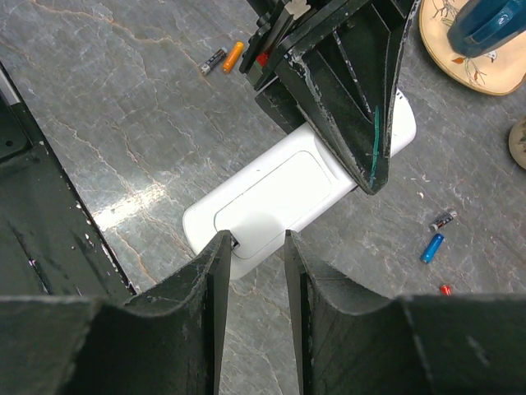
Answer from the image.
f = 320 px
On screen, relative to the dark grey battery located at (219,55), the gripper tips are lower.
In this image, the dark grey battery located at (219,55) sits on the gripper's left.
